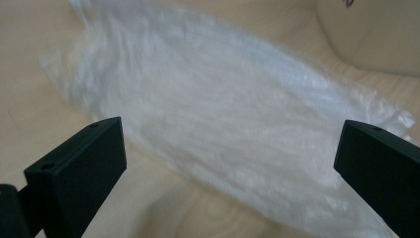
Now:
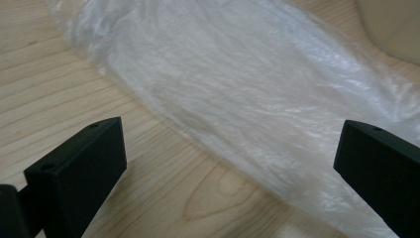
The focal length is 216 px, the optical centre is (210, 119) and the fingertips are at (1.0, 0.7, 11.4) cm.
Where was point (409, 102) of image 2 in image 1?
[378, 109]
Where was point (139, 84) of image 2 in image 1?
[128, 128]
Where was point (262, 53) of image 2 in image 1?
[237, 84]
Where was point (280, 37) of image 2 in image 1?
[252, 68]
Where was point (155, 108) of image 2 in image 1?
[144, 147]
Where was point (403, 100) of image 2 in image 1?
[372, 108]
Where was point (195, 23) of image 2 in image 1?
[174, 68]
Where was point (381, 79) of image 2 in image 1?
[349, 92]
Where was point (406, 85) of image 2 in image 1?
[371, 94]
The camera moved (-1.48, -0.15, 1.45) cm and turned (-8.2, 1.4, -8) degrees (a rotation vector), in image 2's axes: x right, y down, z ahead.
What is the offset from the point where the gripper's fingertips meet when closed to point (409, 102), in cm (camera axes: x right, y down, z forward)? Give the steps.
In image 1: (378, 109)
Lens distortion: small
Without the rotation = (378, 109) rotated by (8.2, -1.4, 8) degrees = (373, 101)
Shift in x = 373 - 409 = -36 px
Pixels from centre = 373 - 210 = 163 px
Depth = (focal length * move right - pixels from centre * move ahead) / shift = (216 * (-1.48) - 163 * 1.45) / (-36) = (-319.68 - 236.35) / (-36) = -556.03 / (-36) = 15.4 cm
Right of the camera: about 14.4 cm
Down from the camera: about -1.2 cm
Offset = (right, down, depth) - fingertips = (14.4, -1.2, 15.4) - (1.0, 0.7, 11.4) = (13.4, -1.9, 4.0) cm
Between the fingers? no
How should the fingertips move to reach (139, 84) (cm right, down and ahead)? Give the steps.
In image 1: (128, 128)
Lens distortion: small
Without the rotation = (128, 128) rotated by (8.2, -1.4, 8) degrees = (123, 85)
Shift in x = 123 - 139 = -16 px
Pixels from centre = 123 - 210 = -87 px
Depth = (focal length * move right - pixels from centre * move ahead) / shift = (216 * (-1.48) - (-87) * 1.45) / (-16) = (-319.68 - (-126.15)) / (-16) = -193.53 / (-16) = 12.1 cm
Right of the camera = (x - centre x) * depth / focal length = (139 - 210) * 12.1 / 216 = -4.0 cm
Down from the camera = (y - centre y) * depth / focal length = (84 - 119) * 12.1 / 216 = -2.0 cm
Offset = (right, down, depth) - fingertips = (-4.0, -2.0, 12.1) - (1.0, 0.7, 11.4) = (-5.0, -2.7, 0.7) cm
Between the fingers? no
